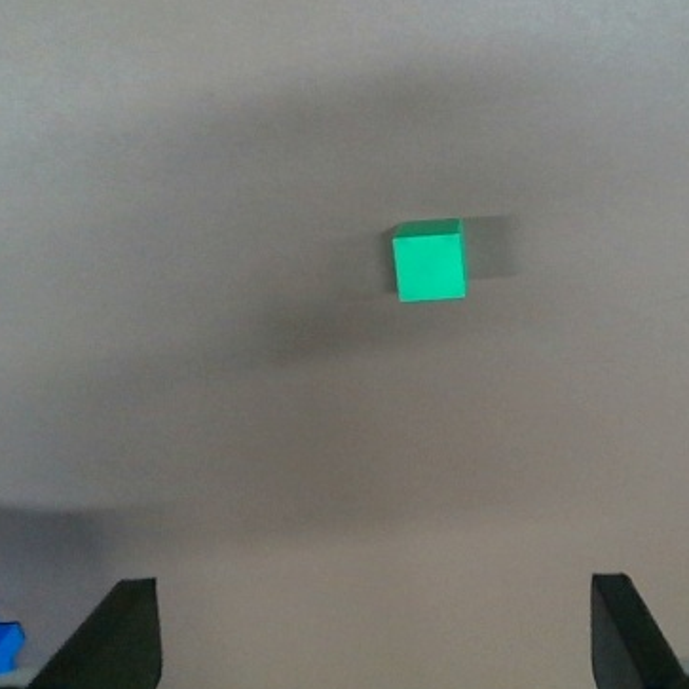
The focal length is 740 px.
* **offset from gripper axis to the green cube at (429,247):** Right: 16 millimeters and up: 72 millimeters.
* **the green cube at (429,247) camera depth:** 382 millimeters.
